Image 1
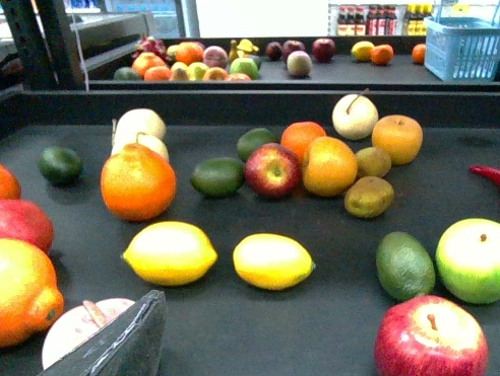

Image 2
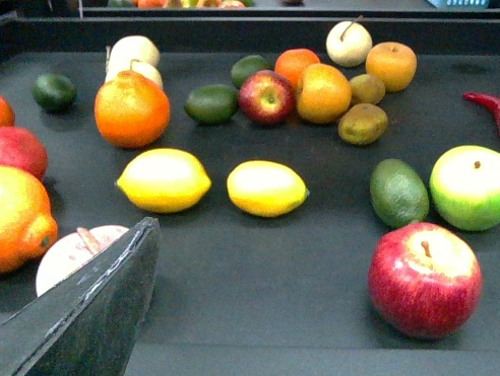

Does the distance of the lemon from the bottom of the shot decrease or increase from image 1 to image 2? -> Increase.
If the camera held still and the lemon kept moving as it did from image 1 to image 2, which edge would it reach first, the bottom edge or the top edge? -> The top edge.
